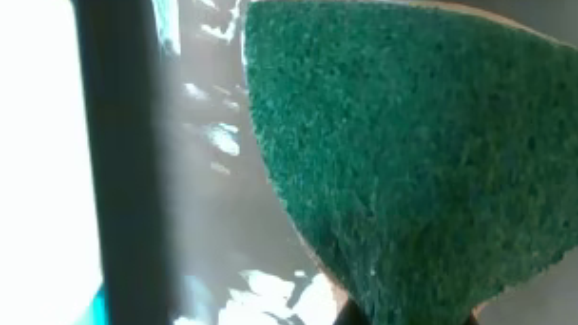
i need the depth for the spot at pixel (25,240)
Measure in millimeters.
Approximately 256mm

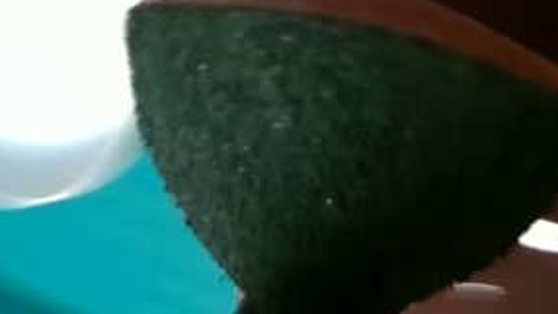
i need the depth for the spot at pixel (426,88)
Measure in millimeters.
Approximately 65mm

